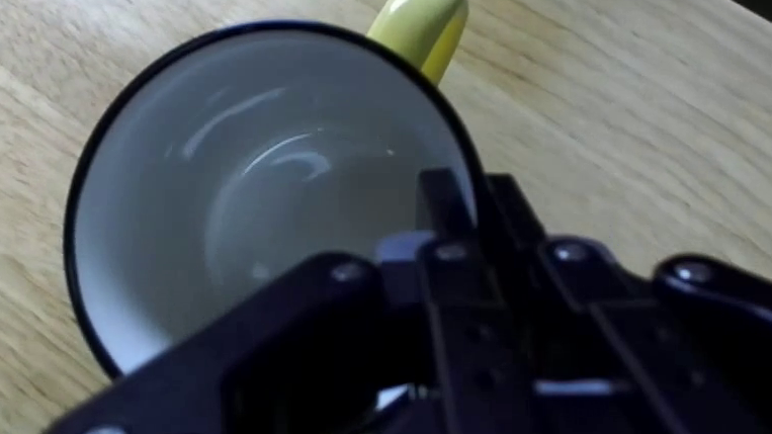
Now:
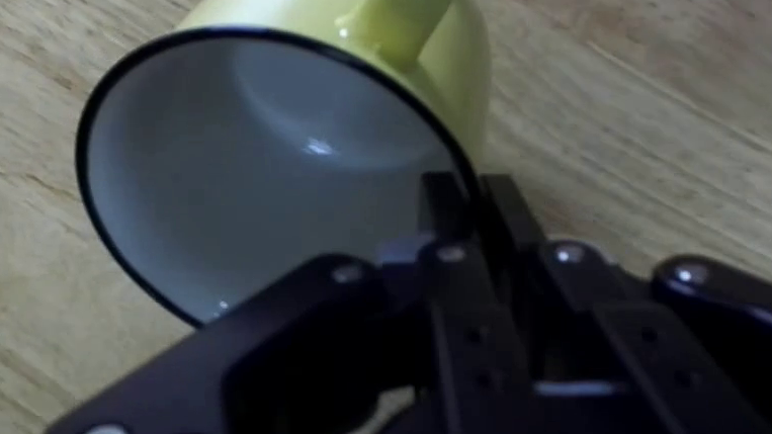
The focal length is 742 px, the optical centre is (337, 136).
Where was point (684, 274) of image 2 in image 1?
on the gripper
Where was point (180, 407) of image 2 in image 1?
on the gripper
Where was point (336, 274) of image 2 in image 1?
on the gripper
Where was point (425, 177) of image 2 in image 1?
on the gripper
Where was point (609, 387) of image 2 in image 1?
on the gripper
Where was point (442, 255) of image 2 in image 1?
on the gripper
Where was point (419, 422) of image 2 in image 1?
on the gripper
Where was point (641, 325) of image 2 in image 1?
on the gripper
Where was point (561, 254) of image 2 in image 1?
on the gripper
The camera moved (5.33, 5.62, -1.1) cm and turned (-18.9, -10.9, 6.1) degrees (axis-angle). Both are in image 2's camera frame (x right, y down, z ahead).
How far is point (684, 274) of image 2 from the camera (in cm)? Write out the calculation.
Same point in image 1: it moves with the camera, so can't triangulate
Depth ≈ 12.0 cm
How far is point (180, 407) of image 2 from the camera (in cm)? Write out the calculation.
Same point in image 1: it moves with the camera, so can't triangulate
Depth ≈ 9.1 cm
